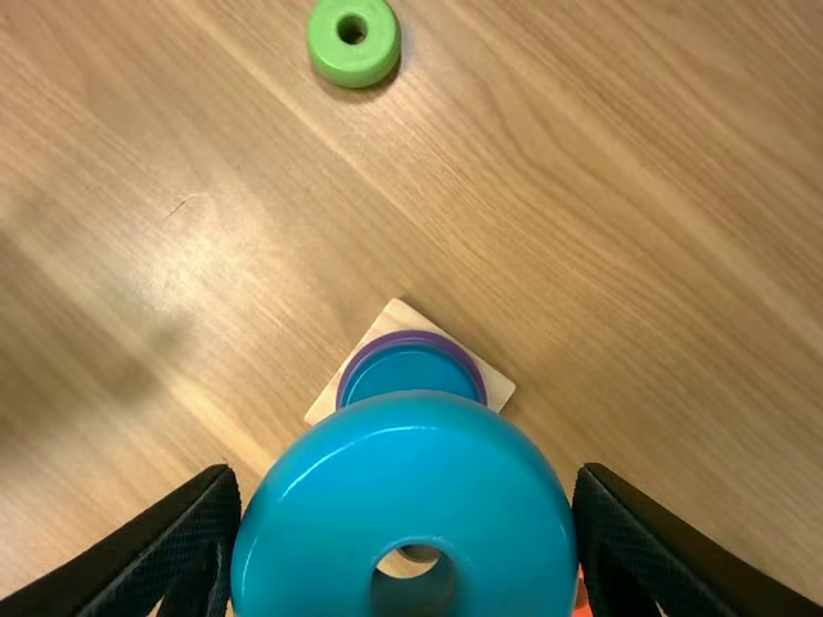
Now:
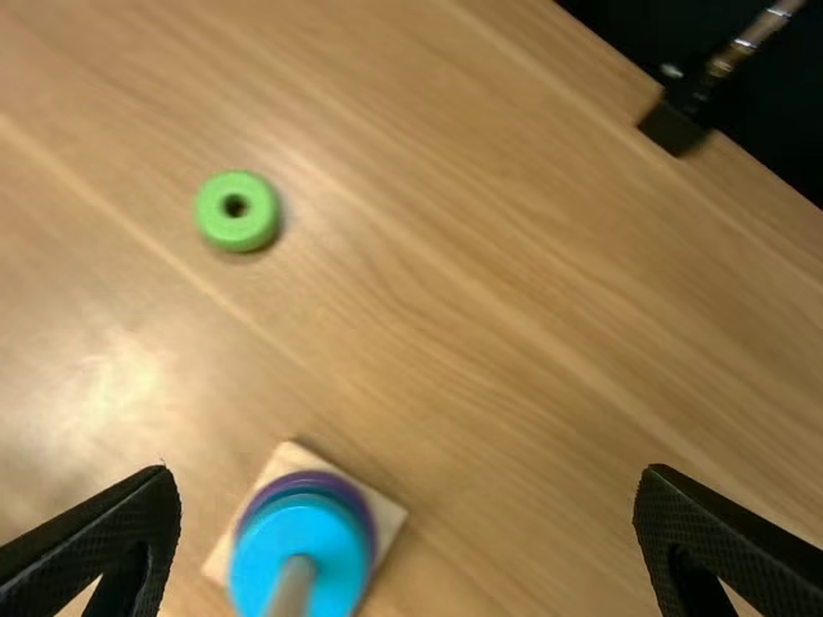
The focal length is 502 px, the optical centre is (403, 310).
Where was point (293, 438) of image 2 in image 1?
[399, 297]
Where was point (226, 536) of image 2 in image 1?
[328, 389]
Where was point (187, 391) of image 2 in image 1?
[290, 237]
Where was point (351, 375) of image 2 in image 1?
[466, 237]
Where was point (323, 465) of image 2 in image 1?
[431, 327]
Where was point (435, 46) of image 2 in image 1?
out of view
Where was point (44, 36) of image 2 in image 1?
out of view
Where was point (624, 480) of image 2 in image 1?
[758, 384]
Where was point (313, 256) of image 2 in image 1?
[433, 98]
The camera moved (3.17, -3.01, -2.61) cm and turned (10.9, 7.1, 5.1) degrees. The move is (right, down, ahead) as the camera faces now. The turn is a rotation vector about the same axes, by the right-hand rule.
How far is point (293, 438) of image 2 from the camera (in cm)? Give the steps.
Same point in image 1: (399, 297)
Lens distortion: small
Without the rotation = (399, 297) rotated by (-10.9, -7.1, -5.1) degrees = (339, 397)
Parallax in x = 339 − 293 = 46 px
Pixels from centre = 339 − 403 = -64 px
Depth = (focal length × move right − pixels from centre × move ahead) ÷ parallax = (502 × 3.17 − (-64) × (-2.61)) ÷ 46 = (1591.34 − 167.04) ÷ 46 = 1424.3 ÷ 46 = 31.0 cm
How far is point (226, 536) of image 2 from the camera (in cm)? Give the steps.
Same point in image 1: (328, 389)
Lens distortion: small
Without the rotation = (328, 389) rotated by (-10.9, -7.1, -5.1) degrees = (270, 505)
Parallax in x = 270 − 226 = 44 px
Pixels from centre = 270 − 403 = -133 px
Depth = (focal length × move right − pixels from centre × move ahead) ÷ parallax = (502 × 3.17 − (-133) × (-2.61)) ÷ 44 = (1591.34 − 347.13) ÷ 44 = 1244.21 ÷ 44 = 28.3 cm
